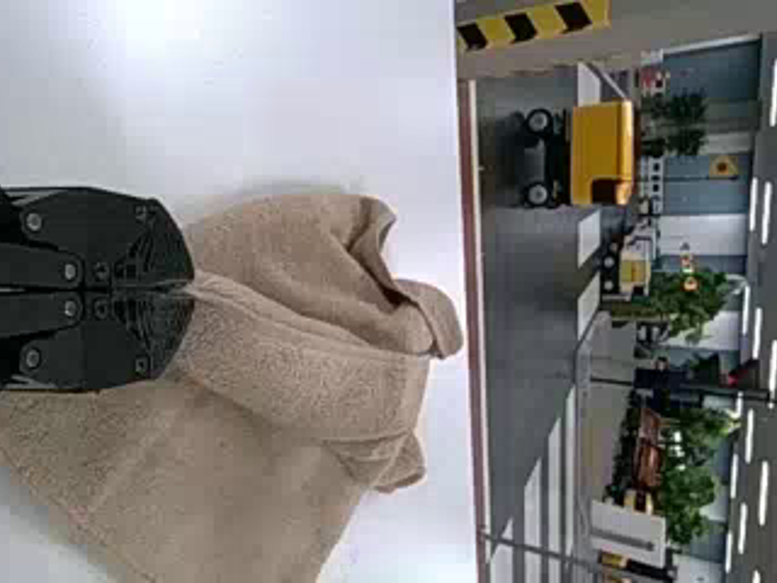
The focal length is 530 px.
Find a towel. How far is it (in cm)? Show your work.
Pixel: (202, 470)
Edges: (89, 550), (392, 274)
Span in the image = √((392 − 89)² + (550 − 274)²) = 410 px
Physical span ≈ 23.4 cm
Distance = focal length × physical span ÷ span in the image = 530 × 23.4 ÷ 410 = 30.2 cm
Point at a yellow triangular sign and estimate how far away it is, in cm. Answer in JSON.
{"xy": [722, 168], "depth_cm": 345.2}
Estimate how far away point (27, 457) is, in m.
0.22
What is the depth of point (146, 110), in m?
0.26
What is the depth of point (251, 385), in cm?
27.1
